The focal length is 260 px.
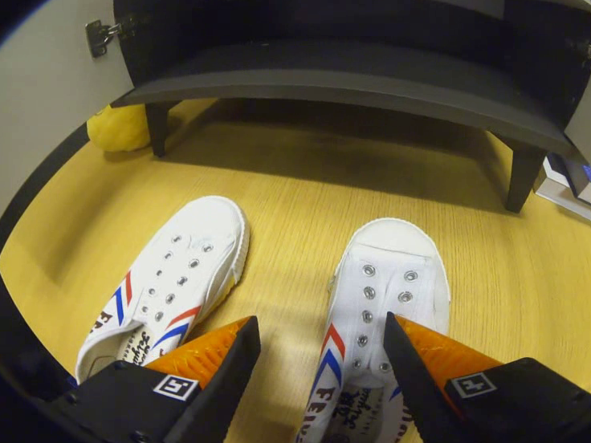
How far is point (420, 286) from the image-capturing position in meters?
0.147

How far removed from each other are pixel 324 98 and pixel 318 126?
0.542 ft

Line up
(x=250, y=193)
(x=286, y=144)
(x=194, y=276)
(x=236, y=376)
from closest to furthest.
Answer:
(x=236, y=376)
(x=194, y=276)
(x=250, y=193)
(x=286, y=144)

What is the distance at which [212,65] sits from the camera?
23.1 cm

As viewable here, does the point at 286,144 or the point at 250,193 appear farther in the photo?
the point at 286,144

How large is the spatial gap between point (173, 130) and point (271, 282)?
12.79 inches

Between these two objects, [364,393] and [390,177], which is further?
[390,177]

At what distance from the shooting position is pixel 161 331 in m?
0.133

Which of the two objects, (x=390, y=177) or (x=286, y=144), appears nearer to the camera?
(x=390, y=177)

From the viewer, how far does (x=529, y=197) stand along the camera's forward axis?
0.225m

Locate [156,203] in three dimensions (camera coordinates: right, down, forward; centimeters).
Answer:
(-16.1, -2.2, 26.2)

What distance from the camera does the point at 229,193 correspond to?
0.858 feet

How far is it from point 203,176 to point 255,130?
0.360 ft

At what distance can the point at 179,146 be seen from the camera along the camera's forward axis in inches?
12.81

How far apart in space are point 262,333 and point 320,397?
8.1cm

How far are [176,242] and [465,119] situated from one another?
0.244m

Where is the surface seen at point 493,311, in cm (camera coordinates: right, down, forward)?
(16.7, 9.1, 15.7)

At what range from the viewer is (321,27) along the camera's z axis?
0.997 feet

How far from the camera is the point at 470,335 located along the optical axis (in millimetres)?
150

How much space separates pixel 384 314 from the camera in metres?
0.139

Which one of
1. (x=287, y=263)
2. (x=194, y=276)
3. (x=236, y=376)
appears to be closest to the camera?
(x=236, y=376)

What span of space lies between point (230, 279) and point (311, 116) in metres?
0.282

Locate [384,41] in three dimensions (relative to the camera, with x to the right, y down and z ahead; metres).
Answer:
(0.132, -0.329, 0.292)
